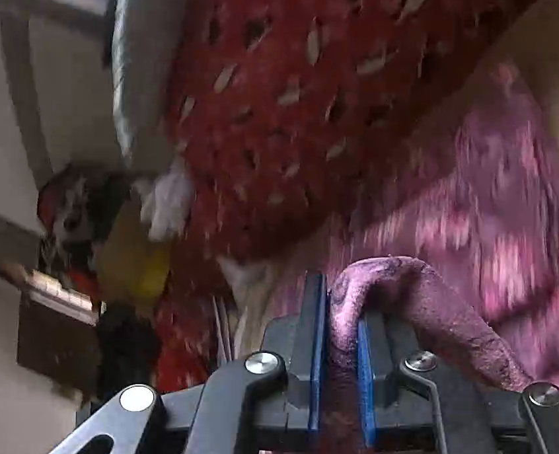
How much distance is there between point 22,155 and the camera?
1.220 m

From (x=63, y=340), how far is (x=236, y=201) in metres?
3.602

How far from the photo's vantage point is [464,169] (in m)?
0.242

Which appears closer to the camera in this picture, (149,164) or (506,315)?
(506,315)

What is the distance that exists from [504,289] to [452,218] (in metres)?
0.067

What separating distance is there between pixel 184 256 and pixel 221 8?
0.743 meters

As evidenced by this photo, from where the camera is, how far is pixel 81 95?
913mm

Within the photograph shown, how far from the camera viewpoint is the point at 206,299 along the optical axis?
1.104 m

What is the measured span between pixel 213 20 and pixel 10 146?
1208mm

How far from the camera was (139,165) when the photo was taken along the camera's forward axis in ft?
3.592

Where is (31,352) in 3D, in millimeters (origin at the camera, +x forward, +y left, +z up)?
(3295, 2441, -1293)

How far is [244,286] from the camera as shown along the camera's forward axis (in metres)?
0.865

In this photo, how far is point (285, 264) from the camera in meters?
0.708

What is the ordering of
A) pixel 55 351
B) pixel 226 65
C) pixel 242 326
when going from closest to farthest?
1. pixel 226 65
2. pixel 242 326
3. pixel 55 351

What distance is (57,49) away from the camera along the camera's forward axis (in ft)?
2.606

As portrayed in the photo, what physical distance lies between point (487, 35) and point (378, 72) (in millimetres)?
121

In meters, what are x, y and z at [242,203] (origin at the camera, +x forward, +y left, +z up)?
(0.668, 0.061, 0.038)

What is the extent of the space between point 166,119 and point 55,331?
12.106 feet

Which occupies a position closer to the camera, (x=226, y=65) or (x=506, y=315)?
(x=506, y=315)

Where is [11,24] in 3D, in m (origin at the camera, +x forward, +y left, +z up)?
(0.738, 0.679, 0.453)

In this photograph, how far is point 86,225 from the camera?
3.557 feet

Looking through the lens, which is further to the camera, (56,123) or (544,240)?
(56,123)

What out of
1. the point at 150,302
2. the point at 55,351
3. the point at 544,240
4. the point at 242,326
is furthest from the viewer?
the point at 55,351
